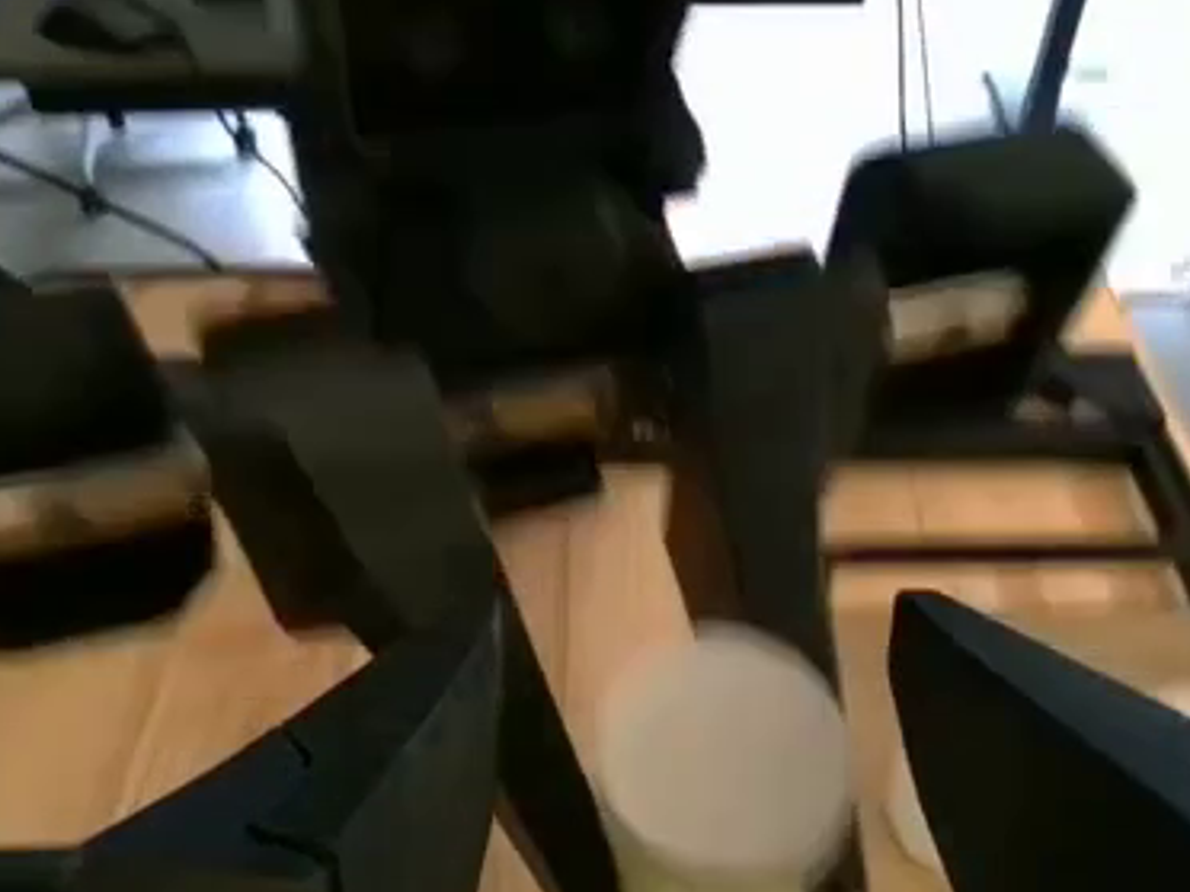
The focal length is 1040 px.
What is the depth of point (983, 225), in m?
0.159
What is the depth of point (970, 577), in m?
0.523
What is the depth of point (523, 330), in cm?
14.6
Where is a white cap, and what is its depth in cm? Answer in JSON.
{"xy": [727, 740], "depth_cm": 10.1}
